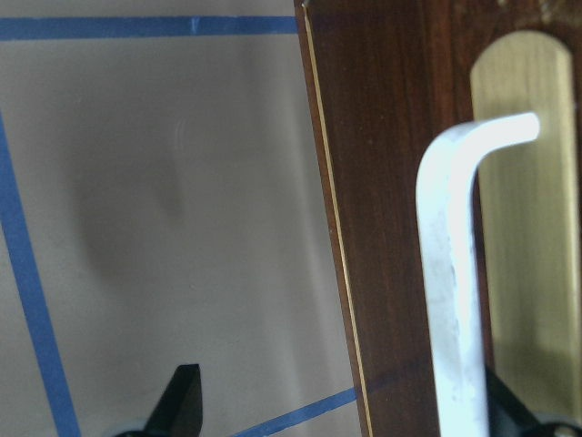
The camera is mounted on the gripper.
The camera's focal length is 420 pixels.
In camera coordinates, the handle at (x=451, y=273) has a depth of 11.4 centimeters.
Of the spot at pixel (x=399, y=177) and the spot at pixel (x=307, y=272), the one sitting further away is the spot at pixel (x=307, y=272).
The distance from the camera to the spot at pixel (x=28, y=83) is 19.7 centimeters.
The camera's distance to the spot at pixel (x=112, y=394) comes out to 22.5 centimeters.
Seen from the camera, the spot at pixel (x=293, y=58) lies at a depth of 24.7 centimeters.
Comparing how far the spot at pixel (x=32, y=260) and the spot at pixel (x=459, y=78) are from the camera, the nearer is the spot at pixel (x=459, y=78).
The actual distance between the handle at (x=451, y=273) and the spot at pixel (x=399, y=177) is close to 8.4 centimeters.
